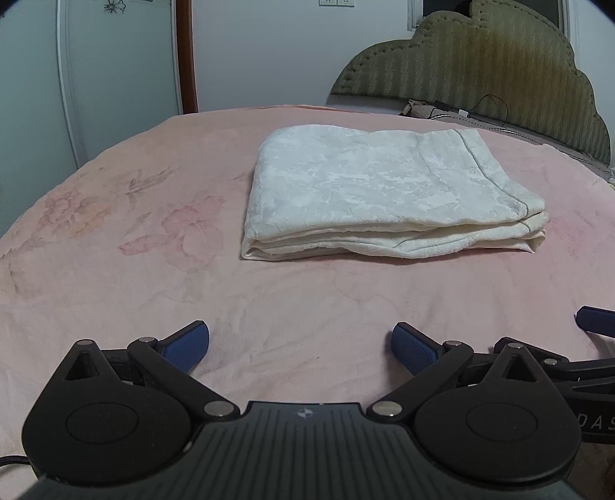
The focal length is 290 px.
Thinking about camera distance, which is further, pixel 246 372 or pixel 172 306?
pixel 172 306

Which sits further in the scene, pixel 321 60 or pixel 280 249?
pixel 321 60

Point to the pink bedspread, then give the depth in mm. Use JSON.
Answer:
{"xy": [115, 239], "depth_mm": 208}

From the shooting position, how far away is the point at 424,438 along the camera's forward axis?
1.95 inches

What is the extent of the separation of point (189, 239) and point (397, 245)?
0.507 feet

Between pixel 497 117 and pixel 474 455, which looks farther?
pixel 497 117

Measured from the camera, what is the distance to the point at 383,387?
0.123 m

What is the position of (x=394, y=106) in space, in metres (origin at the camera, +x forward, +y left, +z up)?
(1.314, -0.475, 0.809)

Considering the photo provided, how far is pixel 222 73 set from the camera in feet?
4.282

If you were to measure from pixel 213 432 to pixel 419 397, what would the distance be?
0.172 feet

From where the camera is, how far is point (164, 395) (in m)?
0.062

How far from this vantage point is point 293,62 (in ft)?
4.082

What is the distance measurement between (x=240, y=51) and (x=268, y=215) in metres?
1.540

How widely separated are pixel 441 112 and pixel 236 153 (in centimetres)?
115.0

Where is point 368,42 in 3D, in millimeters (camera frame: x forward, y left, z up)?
(1126, -326, 1106)

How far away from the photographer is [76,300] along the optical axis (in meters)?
0.150

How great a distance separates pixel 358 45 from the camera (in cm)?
114.6

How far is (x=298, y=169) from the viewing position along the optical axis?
0.239m
